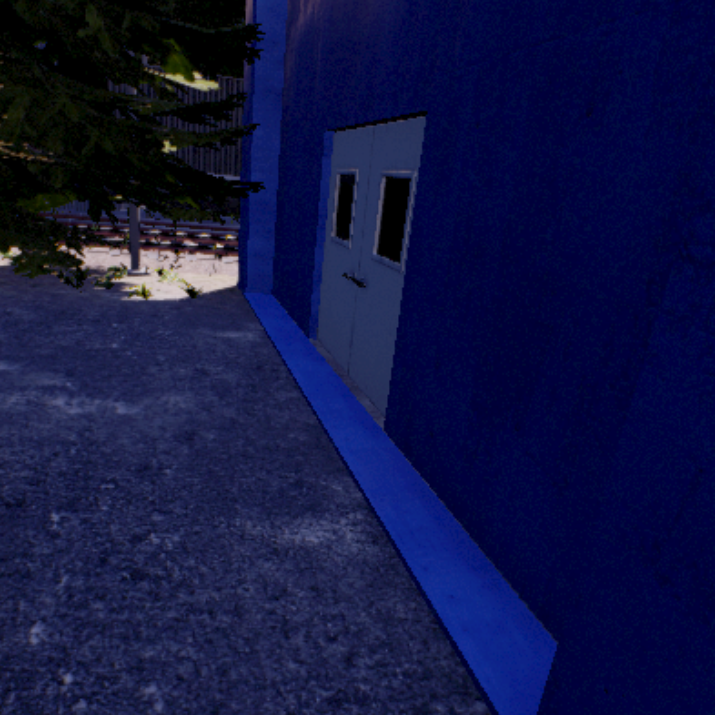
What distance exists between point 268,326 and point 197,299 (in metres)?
2.07

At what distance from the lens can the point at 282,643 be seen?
2583mm

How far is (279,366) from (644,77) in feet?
15.8

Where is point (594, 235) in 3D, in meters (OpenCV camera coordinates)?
(1.03, -0.52, 2.65)

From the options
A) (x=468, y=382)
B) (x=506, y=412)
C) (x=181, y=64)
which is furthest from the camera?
(x=181, y=64)

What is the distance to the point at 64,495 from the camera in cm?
358

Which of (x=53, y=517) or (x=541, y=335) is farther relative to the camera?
(x=53, y=517)

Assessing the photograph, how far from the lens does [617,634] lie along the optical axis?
1.71 m

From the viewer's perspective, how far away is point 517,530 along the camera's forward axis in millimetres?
3078

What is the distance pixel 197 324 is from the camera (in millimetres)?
8064

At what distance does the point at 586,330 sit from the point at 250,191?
820cm

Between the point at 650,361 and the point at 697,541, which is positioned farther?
the point at 650,361

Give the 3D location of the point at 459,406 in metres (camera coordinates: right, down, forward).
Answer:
(0.65, 0.33, 3.75)

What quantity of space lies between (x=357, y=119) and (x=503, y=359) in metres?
3.59

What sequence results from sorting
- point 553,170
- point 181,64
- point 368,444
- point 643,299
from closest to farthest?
1. point 643,299
2. point 553,170
3. point 368,444
4. point 181,64

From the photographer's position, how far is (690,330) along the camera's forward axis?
1544 mm

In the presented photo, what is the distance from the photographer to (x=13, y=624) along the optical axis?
2.50 m

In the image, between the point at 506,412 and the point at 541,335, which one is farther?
the point at 506,412

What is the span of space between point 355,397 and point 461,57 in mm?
3038

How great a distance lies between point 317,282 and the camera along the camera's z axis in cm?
760

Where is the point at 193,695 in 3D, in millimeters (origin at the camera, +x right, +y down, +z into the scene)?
(-674, 1397, 2246)

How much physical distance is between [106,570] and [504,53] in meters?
3.53

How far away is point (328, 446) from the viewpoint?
4.72m
